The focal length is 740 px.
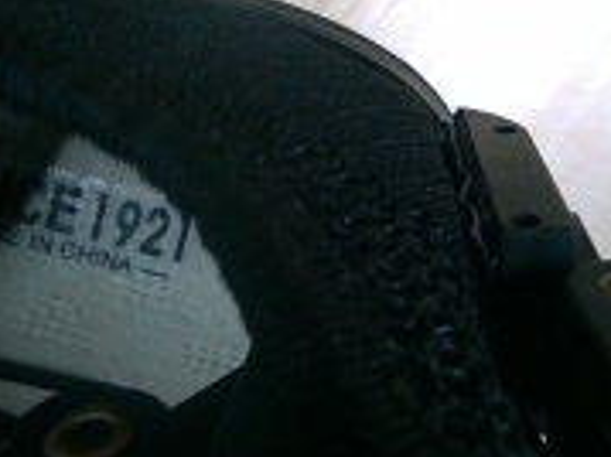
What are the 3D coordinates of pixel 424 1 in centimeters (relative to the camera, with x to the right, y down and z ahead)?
(2.7, -5.1, 16.1)

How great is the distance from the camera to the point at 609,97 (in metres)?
0.17

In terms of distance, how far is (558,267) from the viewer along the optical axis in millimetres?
81

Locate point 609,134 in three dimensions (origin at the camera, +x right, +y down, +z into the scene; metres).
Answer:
(0.074, -0.023, 0.171)

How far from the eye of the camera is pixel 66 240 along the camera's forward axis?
0.15m

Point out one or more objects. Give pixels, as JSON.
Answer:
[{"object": "shoe", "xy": [179, 121]}]

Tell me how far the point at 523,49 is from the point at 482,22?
0.47 inches

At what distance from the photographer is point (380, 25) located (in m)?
0.16

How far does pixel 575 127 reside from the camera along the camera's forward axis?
170mm

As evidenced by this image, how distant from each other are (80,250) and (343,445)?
100 millimetres

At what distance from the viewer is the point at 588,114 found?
0.17 metres

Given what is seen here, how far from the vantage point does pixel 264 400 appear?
0.07 metres

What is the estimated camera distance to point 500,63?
0.17 meters
